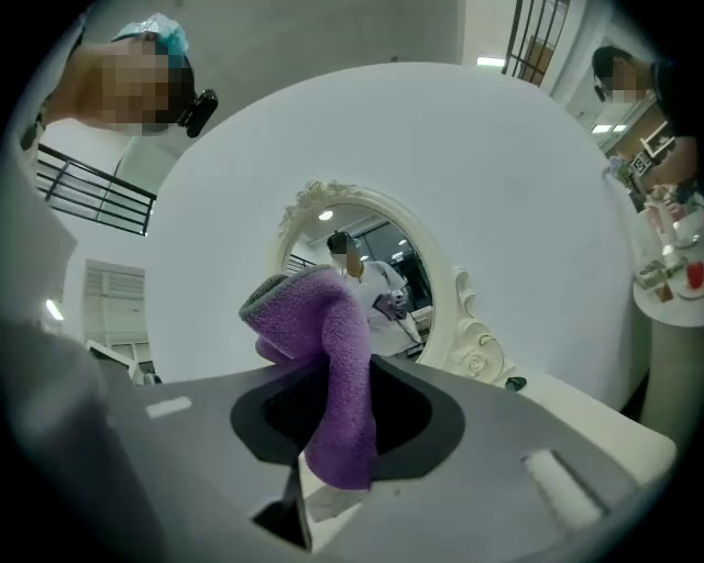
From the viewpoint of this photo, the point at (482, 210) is 377mm away.
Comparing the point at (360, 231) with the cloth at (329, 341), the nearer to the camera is the cloth at (329, 341).
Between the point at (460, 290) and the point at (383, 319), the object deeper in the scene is the point at (383, 319).
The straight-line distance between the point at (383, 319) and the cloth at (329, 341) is 381mm.
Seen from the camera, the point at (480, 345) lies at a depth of 338mm.
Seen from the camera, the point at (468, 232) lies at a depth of 382mm.
